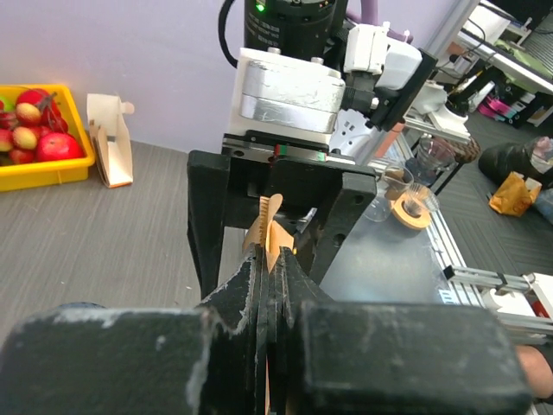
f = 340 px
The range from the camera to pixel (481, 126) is 393.4 centimeters.
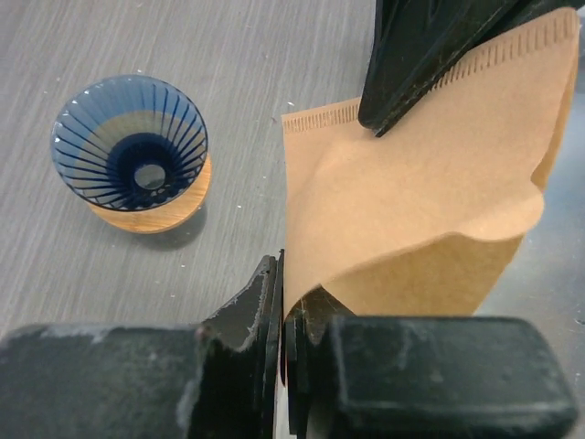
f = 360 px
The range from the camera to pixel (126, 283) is 38.7 centimeters.
